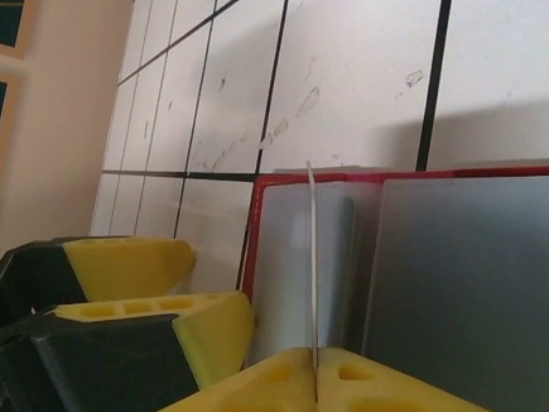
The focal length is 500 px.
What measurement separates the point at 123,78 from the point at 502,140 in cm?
51.6

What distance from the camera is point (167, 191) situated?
33.5 cm

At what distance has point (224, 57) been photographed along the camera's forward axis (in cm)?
27.9

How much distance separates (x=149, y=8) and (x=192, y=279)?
334 mm

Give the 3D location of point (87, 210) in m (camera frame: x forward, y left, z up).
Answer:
(0.633, 0.231, -0.005)

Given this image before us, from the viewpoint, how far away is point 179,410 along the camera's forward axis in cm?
7.1

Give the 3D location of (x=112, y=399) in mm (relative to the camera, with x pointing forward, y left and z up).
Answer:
(141, 44, -53)

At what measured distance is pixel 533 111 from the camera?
0.337ft

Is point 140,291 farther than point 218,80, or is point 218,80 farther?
point 218,80

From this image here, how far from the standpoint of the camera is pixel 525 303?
90 mm

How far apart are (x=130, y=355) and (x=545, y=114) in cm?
12.2

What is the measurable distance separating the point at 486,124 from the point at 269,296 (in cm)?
9.3

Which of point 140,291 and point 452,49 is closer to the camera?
point 452,49

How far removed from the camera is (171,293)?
0.955 ft

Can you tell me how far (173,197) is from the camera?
322 millimetres

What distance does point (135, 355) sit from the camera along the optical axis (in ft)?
0.468

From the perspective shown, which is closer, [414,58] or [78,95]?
[414,58]

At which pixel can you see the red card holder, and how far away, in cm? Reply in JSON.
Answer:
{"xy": [507, 303], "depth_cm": 9.3}
